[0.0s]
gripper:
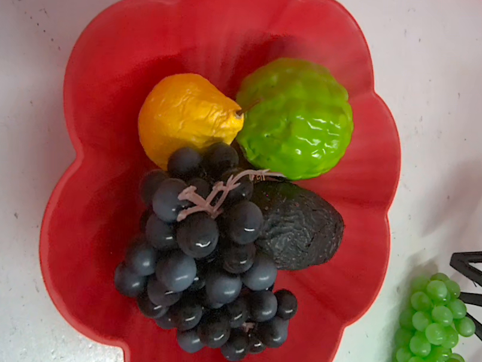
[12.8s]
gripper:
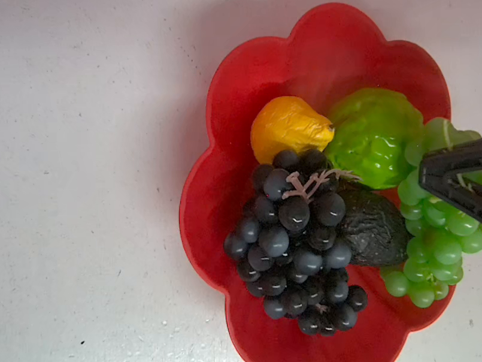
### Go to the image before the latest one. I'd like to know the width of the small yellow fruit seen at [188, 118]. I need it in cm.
5.1 centimeters

